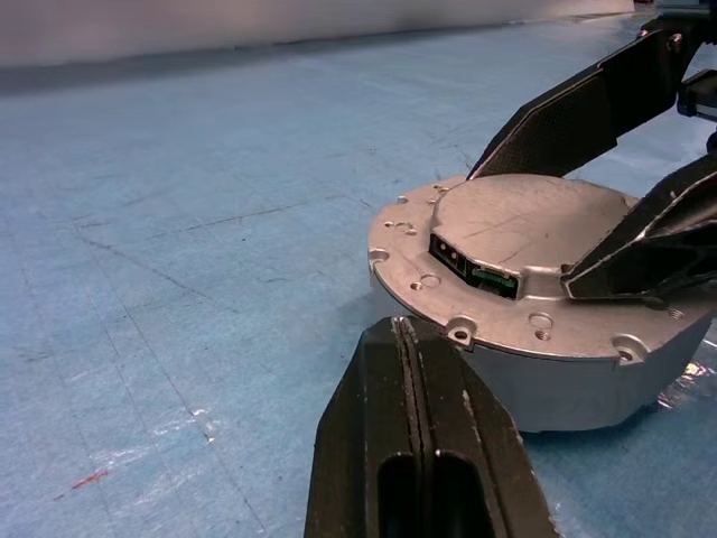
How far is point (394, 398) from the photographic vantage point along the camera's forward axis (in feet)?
0.23

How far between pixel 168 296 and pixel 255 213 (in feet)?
0.22

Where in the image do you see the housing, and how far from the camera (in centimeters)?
(560, 382), 9.5 centimeters

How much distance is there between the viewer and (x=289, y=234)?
0.20 m

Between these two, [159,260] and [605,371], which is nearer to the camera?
[605,371]

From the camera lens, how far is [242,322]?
0.15m

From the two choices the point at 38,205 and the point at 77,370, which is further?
the point at 38,205

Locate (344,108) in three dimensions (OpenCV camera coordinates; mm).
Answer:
(-13, -134, 352)

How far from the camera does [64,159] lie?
26.0 centimetres

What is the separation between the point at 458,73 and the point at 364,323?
399 mm

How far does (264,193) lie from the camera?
23.0 cm

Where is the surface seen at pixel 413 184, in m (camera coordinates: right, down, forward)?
(0.029, -0.049, 0.241)

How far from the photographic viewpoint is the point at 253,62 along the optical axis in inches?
18.92

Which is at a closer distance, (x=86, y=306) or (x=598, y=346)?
(x=598, y=346)

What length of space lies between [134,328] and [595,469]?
0.14m

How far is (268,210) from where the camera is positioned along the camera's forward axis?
0.703 feet

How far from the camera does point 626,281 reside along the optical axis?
0.315ft
